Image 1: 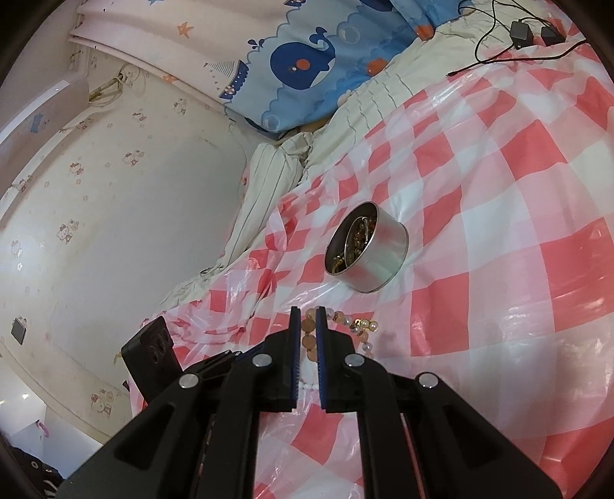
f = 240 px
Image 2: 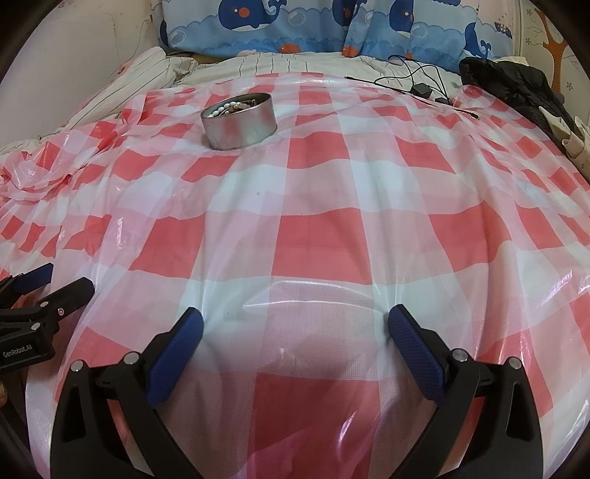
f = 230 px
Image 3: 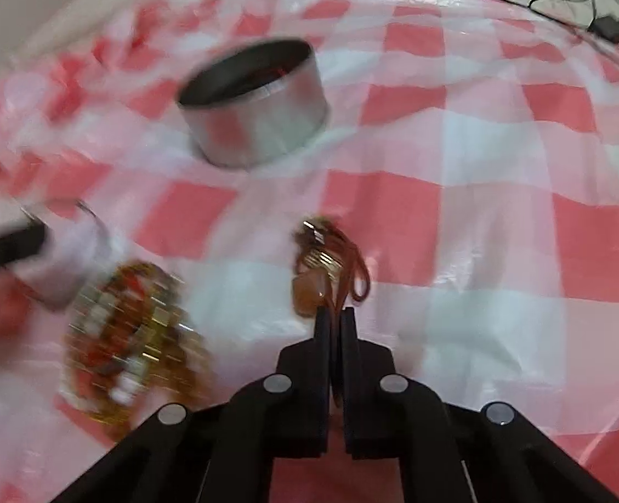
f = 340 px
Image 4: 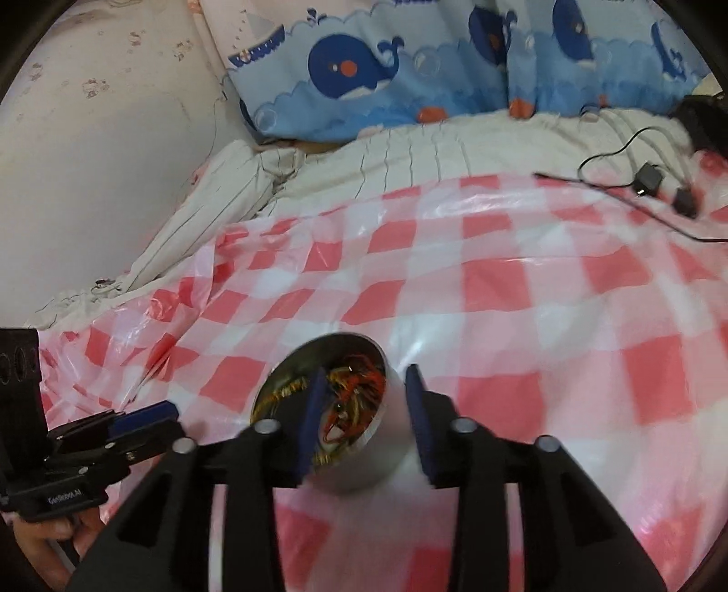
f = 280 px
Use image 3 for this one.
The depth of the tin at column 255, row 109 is 18cm.
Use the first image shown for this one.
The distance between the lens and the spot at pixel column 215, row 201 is 111cm.
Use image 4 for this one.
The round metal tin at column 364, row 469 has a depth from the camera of 13cm.
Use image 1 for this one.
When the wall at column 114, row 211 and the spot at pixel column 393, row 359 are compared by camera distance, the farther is the wall at column 114, row 211.
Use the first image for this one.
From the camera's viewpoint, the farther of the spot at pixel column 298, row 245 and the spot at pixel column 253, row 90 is the spot at pixel column 253, row 90.
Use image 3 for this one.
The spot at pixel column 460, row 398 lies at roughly 10cm from the camera.
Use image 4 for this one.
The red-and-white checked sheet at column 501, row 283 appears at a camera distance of 21cm.
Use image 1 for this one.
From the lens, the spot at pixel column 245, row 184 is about 91cm away.
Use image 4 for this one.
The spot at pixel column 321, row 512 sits 14cm from the camera.
